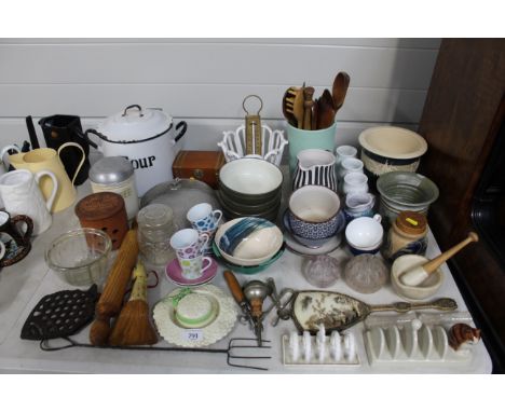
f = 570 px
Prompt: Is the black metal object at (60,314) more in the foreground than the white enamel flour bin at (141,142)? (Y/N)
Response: Y

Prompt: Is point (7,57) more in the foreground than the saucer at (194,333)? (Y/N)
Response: N

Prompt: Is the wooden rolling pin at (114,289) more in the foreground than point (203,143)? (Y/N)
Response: Y

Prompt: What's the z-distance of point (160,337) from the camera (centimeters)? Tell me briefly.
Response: I'd say 152 centimeters.

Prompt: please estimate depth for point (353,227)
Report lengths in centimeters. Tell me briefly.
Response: 175 centimeters.

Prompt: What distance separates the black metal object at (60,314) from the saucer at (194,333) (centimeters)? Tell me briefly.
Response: Best guess: 38 centimeters.

